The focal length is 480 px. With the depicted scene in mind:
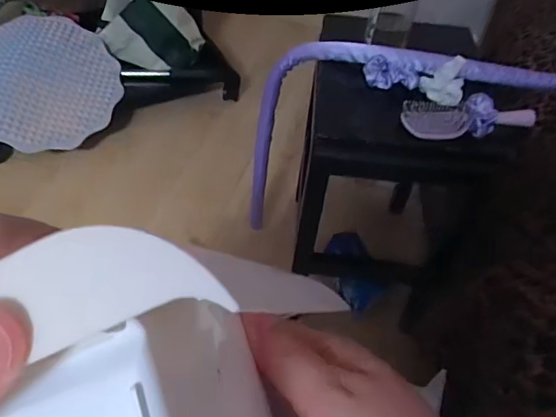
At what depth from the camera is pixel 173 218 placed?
3.765ft

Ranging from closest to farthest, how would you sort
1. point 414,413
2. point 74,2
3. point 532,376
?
1. point 414,413
2. point 532,376
3. point 74,2

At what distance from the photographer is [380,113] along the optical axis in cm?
77.1

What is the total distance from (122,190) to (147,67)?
426 mm

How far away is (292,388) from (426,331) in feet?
2.450

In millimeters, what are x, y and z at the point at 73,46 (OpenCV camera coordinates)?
(-572, -452, 1320)

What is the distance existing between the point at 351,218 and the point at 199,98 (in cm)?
63.5

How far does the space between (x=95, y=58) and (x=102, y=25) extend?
0.104 metres

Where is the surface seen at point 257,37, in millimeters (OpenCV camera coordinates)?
(-84, -697, 1972)

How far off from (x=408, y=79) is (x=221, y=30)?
1.137 m

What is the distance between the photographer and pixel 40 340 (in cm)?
9.7

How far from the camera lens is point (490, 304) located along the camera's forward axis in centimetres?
67.4

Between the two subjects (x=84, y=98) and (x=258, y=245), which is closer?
(x=258, y=245)

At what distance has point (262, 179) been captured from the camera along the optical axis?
996 mm

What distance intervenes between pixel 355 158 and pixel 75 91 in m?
0.916

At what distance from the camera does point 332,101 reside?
0.812 metres

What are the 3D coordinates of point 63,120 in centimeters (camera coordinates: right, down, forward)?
(-55.6, -22.9, 122.1)

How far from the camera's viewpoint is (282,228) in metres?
1.179

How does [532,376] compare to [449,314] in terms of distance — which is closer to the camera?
[532,376]

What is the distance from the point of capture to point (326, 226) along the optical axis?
1.380 metres

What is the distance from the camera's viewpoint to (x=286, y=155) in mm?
1253

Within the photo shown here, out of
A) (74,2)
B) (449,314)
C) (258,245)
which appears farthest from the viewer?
(74,2)

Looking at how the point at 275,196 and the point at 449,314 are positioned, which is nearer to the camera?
the point at 449,314
